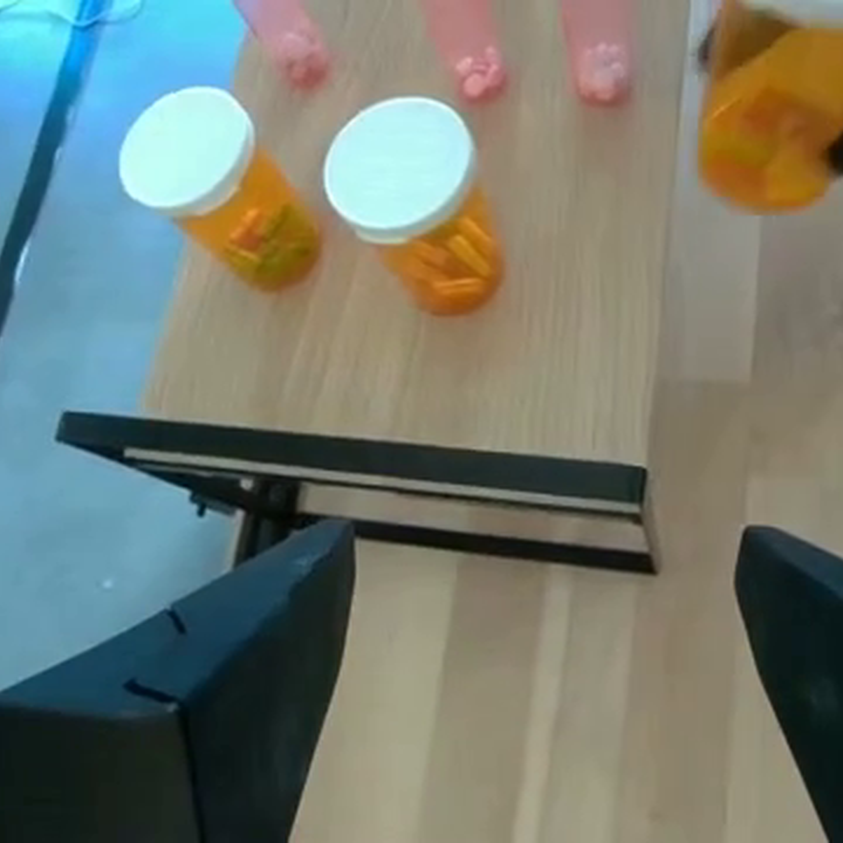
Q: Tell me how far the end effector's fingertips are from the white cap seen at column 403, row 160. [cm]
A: 16.0 centimeters
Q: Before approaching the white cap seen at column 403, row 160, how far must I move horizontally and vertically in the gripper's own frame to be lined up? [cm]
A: left: 3.3 centimeters, up: 5.4 centimeters
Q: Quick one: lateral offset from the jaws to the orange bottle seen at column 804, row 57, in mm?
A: right: 61 millimeters
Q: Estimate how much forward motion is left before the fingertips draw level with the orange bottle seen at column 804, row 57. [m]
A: 0.085 meters
